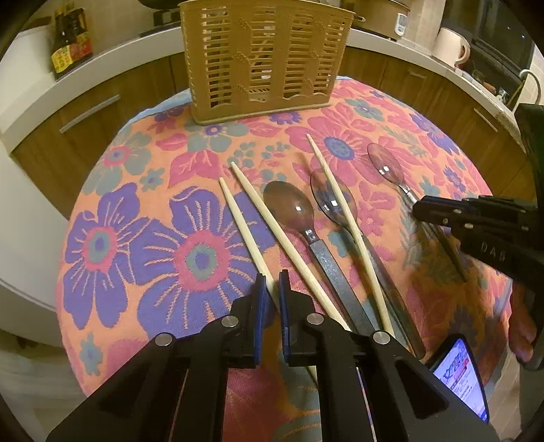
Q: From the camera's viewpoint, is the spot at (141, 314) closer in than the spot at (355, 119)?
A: Yes
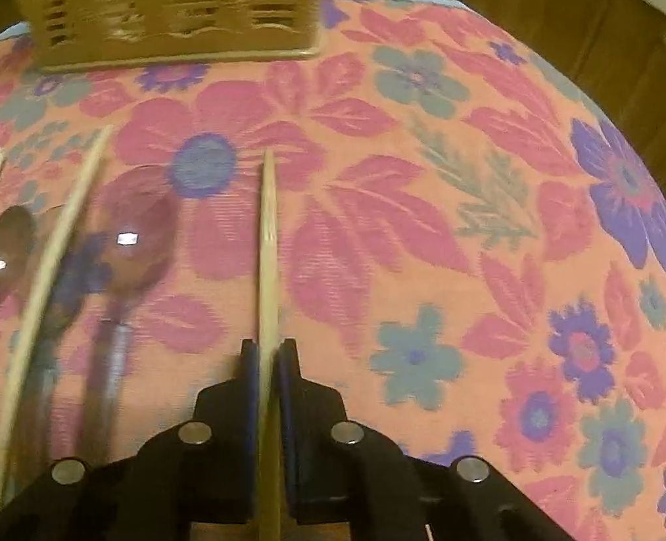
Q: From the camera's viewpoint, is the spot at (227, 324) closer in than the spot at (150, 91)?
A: Yes
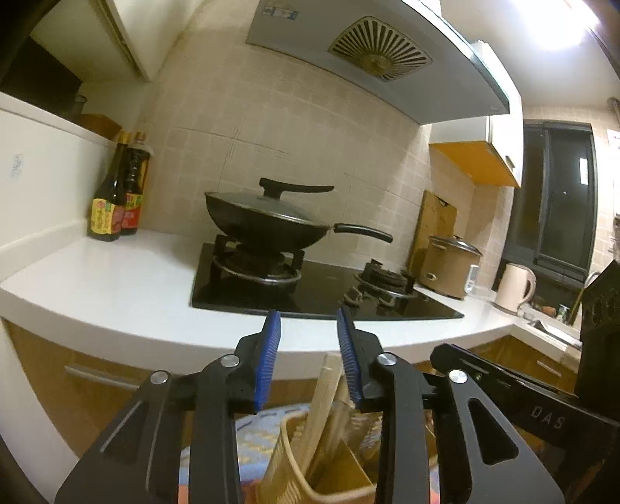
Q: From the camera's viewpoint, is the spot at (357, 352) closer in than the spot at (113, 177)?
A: Yes
